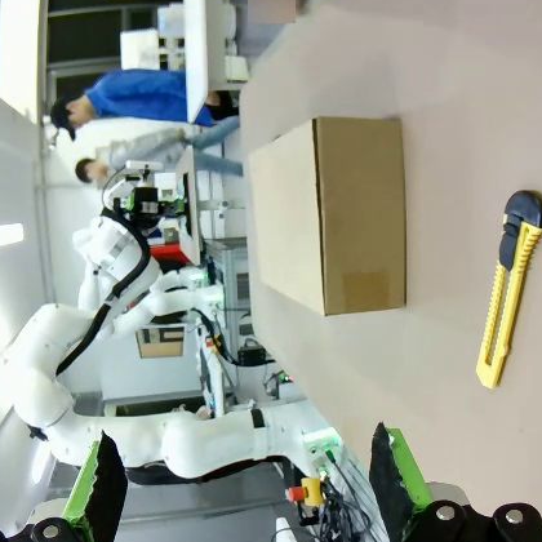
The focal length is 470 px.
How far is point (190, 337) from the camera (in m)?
3.405
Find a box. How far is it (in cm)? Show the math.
Location: (328, 182)
Endpoints: (324, 117), (332, 313)
Span in pixels = √((332 - 324)² + (313 - 117)²) = 196 px
Physical span ≈ 18.4 cm
Depth = focal length · physical span / span in pixels = 470 · 18.4 / 196 = 44.1 cm
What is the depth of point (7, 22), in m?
5.103
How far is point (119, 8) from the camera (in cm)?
547.4
